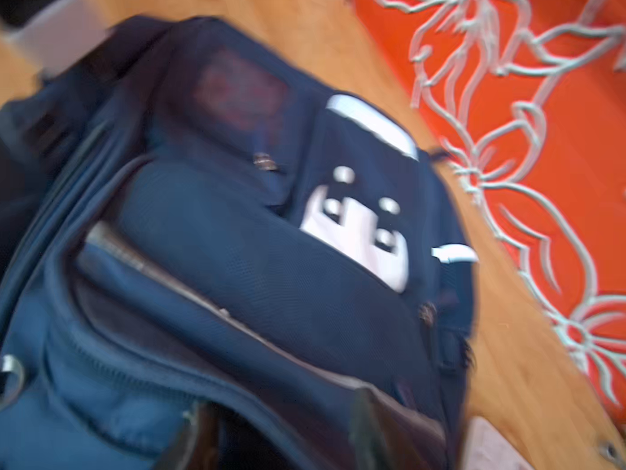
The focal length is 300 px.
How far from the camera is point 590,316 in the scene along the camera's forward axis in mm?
413

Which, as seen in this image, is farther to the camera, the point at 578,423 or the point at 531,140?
the point at 531,140

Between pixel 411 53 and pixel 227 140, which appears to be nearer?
pixel 227 140

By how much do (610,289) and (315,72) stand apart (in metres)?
0.459

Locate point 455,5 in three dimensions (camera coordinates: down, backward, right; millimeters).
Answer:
(-322, -469, 210)

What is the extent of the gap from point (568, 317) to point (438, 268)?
0.268m

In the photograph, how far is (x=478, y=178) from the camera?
19.29 inches

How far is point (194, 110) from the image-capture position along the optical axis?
22.7 cm

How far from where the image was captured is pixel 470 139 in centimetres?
48.8

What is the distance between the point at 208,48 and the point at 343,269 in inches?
8.49

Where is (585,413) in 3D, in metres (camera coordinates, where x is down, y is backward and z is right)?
(0.189, -0.372, 0.305)

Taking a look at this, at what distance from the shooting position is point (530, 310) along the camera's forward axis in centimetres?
41.2

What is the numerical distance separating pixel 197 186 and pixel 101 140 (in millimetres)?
59

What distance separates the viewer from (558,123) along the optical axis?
1.315ft

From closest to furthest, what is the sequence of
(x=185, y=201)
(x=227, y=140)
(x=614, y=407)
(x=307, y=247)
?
(x=185, y=201)
(x=307, y=247)
(x=227, y=140)
(x=614, y=407)

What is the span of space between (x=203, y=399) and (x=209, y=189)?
0.109 m

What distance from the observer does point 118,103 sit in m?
0.180

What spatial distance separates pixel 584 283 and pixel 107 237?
51.9cm

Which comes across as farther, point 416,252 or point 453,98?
point 453,98

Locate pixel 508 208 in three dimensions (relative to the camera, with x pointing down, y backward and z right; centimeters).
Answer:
(-3.6, -46.5, 28.1)

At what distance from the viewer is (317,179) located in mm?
271

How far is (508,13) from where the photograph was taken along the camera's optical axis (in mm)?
419

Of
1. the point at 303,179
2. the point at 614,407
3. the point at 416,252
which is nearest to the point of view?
the point at 303,179
